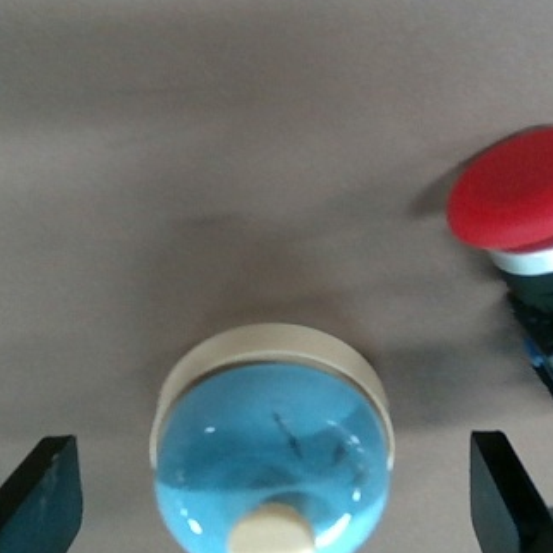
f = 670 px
Compute the left/right, up/down and forward/back components of the move to the red pushbutton seen at [541, 184], in the hand frame. Use centimeters. Format: JSON Use signs: + is right and down and forward.
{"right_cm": 5.6, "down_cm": -6.6, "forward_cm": -2.1}
